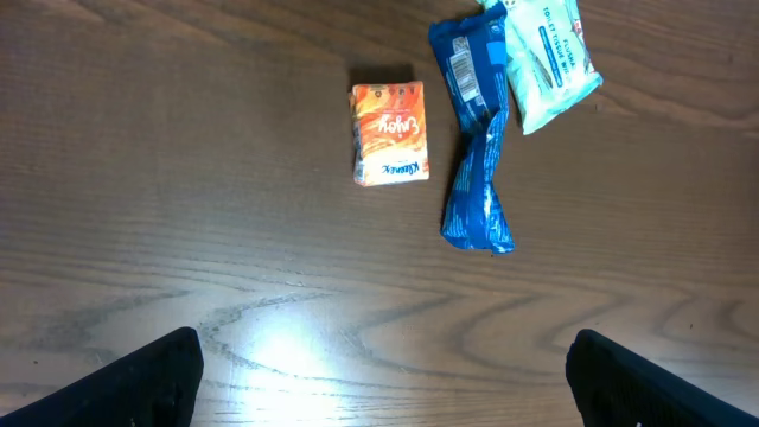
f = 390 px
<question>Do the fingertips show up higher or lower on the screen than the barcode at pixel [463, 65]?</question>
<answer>lower</answer>
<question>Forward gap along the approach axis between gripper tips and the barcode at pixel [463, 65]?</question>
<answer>9.4 inches</answer>
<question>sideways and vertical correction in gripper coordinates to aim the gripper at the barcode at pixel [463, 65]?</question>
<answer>right by 2.4 inches, up by 1.8 inches</answer>
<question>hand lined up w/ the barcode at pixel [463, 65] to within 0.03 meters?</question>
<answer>nope</answer>
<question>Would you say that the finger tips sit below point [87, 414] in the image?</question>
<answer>nope</answer>
